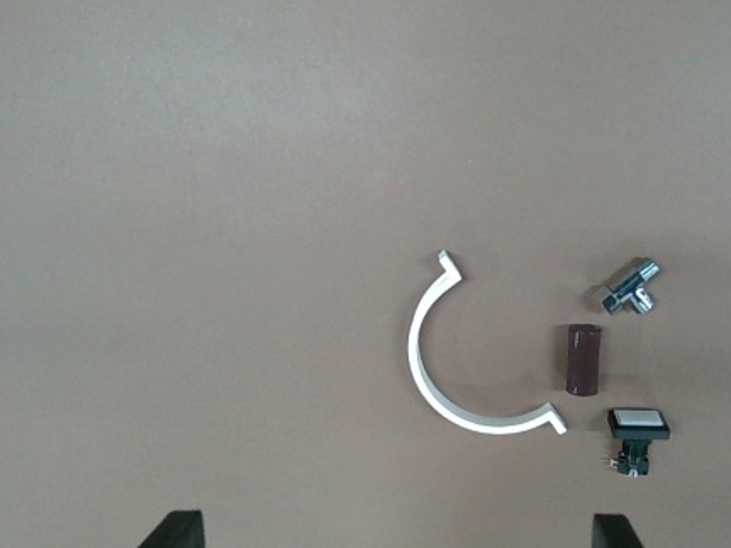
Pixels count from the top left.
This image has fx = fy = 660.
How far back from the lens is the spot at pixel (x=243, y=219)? Approximately 62cm
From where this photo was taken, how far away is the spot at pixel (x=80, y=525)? Approximately 71cm
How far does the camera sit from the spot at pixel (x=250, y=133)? Approximately 60cm
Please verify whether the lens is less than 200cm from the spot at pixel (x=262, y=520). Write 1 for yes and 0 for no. 1
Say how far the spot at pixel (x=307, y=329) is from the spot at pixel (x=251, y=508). Approximately 20cm
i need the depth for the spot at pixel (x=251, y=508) Approximately 67cm
